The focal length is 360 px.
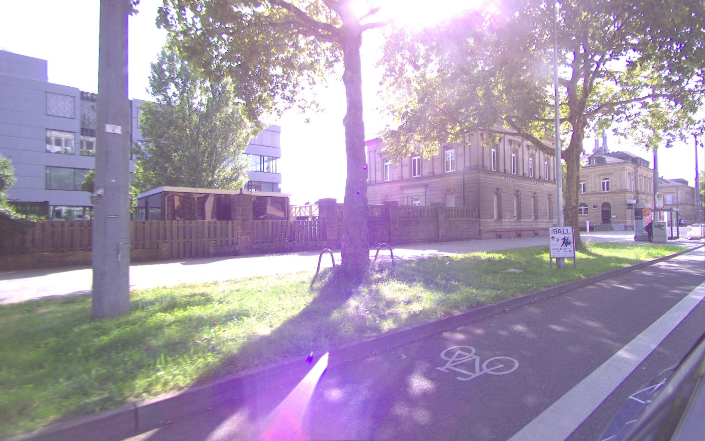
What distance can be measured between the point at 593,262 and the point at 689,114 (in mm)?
15182

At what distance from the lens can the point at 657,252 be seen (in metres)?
15.2

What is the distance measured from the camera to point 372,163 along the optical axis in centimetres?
3737

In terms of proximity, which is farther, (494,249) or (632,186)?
(632,186)

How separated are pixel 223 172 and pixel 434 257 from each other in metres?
18.3

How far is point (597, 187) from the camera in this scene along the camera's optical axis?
59.0 m

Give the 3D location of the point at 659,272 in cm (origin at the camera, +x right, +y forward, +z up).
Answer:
(862, 1008, -151)

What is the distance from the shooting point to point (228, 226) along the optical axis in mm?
15288

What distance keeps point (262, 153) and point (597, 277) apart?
4961 centimetres

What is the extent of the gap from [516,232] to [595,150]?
148 ft

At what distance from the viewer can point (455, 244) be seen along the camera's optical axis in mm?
21537

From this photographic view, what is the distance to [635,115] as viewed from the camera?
70.2 feet

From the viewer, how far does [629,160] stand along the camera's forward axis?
182 ft

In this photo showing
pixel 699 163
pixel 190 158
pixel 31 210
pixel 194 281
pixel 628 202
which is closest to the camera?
pixel 194 281

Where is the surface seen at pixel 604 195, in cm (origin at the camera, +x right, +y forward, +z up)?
(4103, 5830, 318)

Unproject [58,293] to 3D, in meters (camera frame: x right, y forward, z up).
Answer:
(-5.98, 7.52, -1.53)

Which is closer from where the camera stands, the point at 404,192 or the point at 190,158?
the point at 190,158

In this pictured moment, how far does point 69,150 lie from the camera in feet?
133

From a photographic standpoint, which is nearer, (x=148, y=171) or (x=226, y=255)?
(x=226, y=255)

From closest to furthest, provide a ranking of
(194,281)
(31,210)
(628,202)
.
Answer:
(194,281)
(31,210)
(628,202)

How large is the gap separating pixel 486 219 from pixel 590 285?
21220 mm

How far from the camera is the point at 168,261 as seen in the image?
1315 cm

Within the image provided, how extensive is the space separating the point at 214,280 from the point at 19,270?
6.85m
